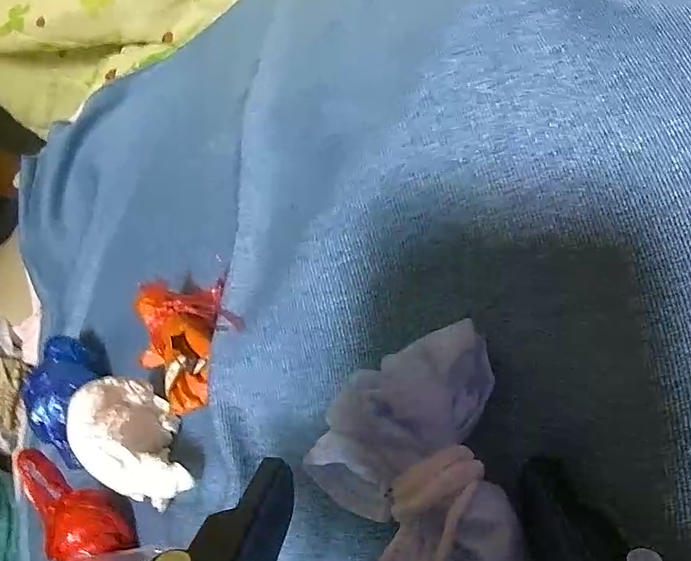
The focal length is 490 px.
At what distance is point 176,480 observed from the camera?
0.169 meters

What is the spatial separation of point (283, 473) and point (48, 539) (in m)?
0.206

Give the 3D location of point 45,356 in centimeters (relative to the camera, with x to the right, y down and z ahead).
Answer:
(-22.0, 4.8, 30.5)

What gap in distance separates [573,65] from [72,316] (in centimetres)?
46.9

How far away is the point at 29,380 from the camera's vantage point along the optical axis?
0.928ft

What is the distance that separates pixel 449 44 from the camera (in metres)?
0.155

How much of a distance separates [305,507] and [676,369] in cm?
10.5

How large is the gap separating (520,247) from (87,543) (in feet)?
0.796

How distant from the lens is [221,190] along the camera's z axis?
24.9cm

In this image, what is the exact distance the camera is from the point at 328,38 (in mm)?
232

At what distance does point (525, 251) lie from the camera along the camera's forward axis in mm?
114

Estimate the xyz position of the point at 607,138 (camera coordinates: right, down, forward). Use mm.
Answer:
(65, -38, 107)

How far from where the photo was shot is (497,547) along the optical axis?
8.6cm

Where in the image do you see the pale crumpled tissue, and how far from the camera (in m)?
(435,492), 0.096 m

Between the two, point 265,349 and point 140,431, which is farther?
point 140,431

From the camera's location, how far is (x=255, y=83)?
0.876 ft

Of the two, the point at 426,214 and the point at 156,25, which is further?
the point at 156,25

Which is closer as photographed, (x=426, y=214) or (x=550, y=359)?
(x=550, y=359)
